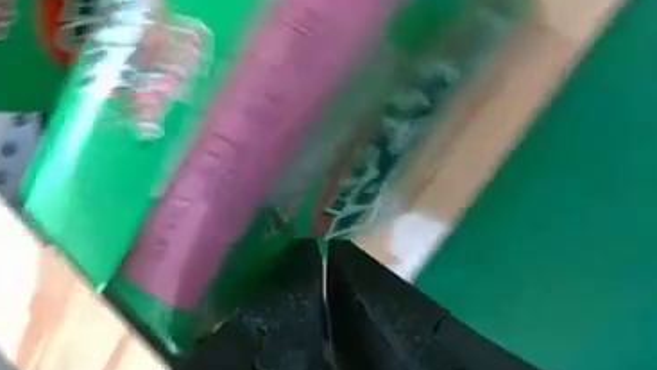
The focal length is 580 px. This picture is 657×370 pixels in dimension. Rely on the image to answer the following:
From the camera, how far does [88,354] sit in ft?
1.021

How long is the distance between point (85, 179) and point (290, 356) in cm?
4.1

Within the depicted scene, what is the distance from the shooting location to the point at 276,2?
0.071 meters

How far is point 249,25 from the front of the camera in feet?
0.235

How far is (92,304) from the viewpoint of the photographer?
0.301 metres

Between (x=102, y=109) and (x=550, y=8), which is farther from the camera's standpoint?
(x=550, y=8)

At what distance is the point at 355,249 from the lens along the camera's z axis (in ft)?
0.332

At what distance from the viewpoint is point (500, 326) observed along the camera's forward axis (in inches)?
8.96

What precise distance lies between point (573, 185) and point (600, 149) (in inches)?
0.59

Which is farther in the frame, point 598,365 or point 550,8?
point 598,365

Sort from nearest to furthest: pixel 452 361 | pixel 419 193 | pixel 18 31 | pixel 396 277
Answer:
1. pixel 452 361
2. pixel 396 277
3. pixel 18 31
4. pixel 419 193

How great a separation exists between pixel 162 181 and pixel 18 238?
0.931ft

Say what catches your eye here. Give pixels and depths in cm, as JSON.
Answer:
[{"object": "green box", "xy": [265, 104], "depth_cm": 7.4}]

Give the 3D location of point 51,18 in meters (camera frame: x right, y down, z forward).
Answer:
(-0.060, -0.036, 0.117)

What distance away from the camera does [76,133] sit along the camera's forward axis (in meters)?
0.083

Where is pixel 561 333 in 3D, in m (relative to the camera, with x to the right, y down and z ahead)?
(0.083, 0.053, 0.220)

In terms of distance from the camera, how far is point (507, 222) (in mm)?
222
